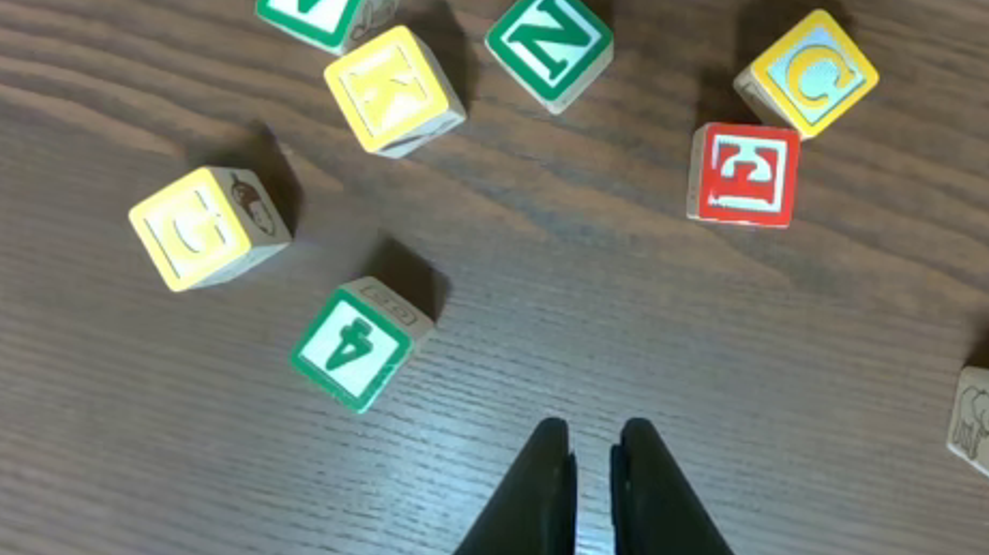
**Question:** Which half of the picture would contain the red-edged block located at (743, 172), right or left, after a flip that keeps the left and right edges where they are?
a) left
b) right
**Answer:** b) right

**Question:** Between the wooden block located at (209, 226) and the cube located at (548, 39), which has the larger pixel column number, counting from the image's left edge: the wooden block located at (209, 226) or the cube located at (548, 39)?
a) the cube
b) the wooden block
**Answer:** a) the cube

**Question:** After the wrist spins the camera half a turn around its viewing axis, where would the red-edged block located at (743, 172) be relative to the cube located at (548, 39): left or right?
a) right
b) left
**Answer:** b) left

